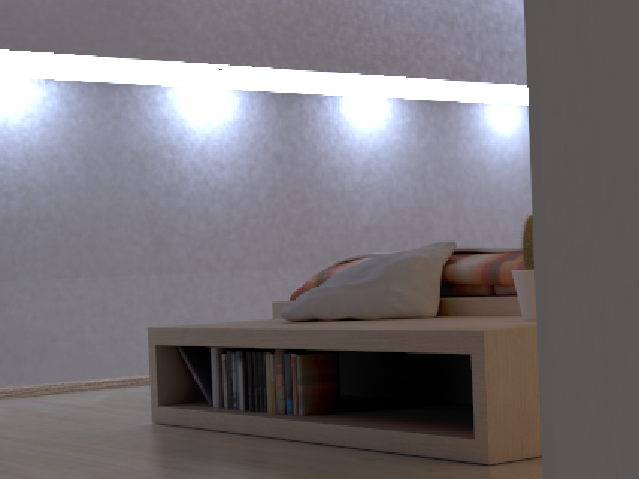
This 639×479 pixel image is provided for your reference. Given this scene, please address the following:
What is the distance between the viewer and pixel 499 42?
6802mm

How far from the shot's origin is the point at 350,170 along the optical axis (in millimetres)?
6451

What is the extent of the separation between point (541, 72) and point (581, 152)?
8 centimetres

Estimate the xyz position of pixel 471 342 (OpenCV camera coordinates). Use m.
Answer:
(0.34, 0.24, 3.02)

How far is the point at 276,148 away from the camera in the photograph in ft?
20.3

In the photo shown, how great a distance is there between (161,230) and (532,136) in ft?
15.7

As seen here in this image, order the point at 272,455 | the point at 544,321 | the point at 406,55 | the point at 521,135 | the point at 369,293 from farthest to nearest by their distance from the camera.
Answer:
the point at 521,135
the point at 406,55
the point at 369,293
the point at 272,455
the point at 544,321

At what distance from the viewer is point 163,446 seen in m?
3.56

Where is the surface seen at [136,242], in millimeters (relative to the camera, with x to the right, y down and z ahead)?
(-791, 13, 5703)

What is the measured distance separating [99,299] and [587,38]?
4.63 metres

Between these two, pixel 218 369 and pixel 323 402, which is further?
pixel 218 369

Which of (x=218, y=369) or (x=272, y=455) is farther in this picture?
(x=218, y=369)

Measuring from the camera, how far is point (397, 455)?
3204 millimetres

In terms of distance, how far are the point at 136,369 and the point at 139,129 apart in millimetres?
1041

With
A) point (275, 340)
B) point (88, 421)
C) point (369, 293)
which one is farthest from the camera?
point (88, 421)

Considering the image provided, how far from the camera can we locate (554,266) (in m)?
1.08

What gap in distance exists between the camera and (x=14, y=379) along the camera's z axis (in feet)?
17.5

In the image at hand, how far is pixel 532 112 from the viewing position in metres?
1.09

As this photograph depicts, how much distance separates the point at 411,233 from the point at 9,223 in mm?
2173

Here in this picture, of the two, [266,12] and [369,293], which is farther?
[266,12]

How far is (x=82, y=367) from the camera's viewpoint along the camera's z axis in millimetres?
5514

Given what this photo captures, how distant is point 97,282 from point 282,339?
2.15 m

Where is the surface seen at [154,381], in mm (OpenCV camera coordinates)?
(-521, 447, 4143)
